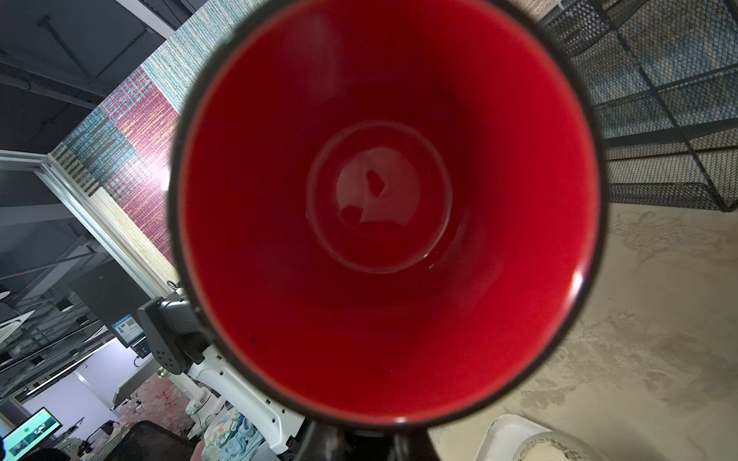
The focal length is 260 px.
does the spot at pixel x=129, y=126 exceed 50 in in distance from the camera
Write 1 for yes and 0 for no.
0
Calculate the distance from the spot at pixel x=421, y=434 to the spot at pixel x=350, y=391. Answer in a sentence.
The direct distance between the spot at pixel x=421, y=434 and the spot at pixel x=350, y=391 works out to 0.7 in.
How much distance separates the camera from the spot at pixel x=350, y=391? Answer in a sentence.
The z-distance from the camera to the spot at pixel x=350, y=391 is 2.5 in.
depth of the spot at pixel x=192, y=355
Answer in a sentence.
The camera sees the spot at pixel x=192, y=355 at a depth of 15.5 in.
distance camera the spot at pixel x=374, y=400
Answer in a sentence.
The camera is separated from the spot at pixel x=374, y=400 by 2.4 in.
